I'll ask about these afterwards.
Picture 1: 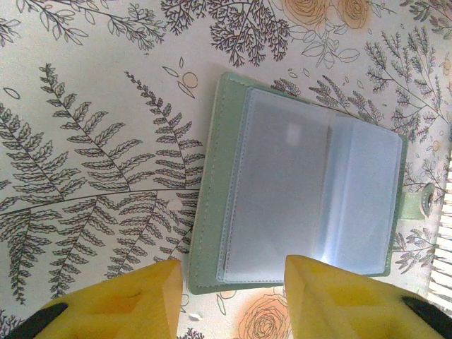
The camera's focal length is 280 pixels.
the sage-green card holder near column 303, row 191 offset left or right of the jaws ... 39mm right.
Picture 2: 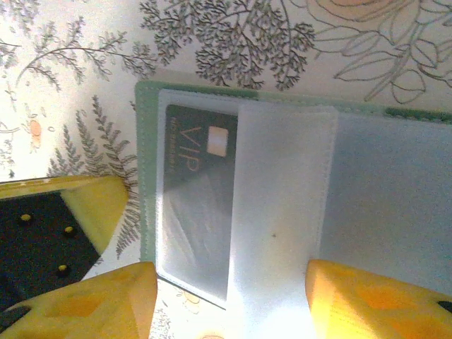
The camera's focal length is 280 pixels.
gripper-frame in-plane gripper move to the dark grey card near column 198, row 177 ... 14mm left; 19mm up.
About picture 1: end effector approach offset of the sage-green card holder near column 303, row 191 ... 60mm.
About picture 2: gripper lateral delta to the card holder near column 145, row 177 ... 45mm left.
